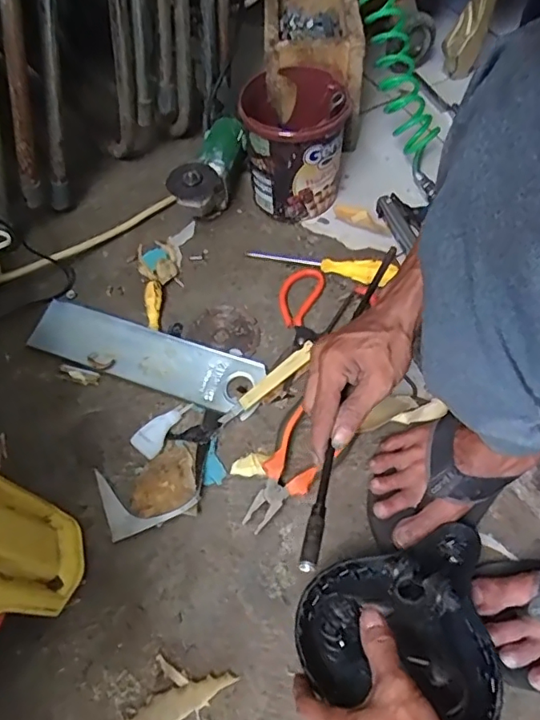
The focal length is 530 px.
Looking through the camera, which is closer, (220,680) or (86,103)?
(220,680)

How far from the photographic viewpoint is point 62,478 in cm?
59.1

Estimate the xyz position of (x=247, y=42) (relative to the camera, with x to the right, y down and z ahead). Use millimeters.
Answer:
(-36, -517, 871)

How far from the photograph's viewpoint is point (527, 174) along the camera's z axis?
9.23 inches

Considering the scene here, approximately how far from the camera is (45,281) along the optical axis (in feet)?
2.393

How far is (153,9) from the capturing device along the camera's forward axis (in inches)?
29.14

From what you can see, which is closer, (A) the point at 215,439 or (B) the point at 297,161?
(A) the point at 215,439

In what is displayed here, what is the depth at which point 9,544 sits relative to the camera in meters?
0.455

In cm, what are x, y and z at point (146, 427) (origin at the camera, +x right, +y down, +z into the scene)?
(-14.2, 7.8, 61.3)

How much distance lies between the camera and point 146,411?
0.638 meters

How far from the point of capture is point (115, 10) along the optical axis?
694 mm

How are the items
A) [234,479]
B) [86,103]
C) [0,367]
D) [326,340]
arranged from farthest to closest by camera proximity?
1. [86,103]
2. [0,367]
3. [234,479]
4. [326,340]

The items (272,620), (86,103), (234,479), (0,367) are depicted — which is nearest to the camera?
(272,620)

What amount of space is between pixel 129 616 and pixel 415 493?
314mm

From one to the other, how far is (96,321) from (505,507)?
21.10 inches

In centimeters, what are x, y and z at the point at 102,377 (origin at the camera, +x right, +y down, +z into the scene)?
(-20.7, 2.1, 65.9)

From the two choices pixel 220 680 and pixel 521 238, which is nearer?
pixel 521 238

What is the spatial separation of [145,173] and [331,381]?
0.570 metres

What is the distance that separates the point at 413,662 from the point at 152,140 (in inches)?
31.82

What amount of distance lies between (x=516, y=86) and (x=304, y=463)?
1.474 ft

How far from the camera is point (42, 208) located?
30.01 inches

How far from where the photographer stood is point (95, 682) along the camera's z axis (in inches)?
19.54

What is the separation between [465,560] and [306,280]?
403mm
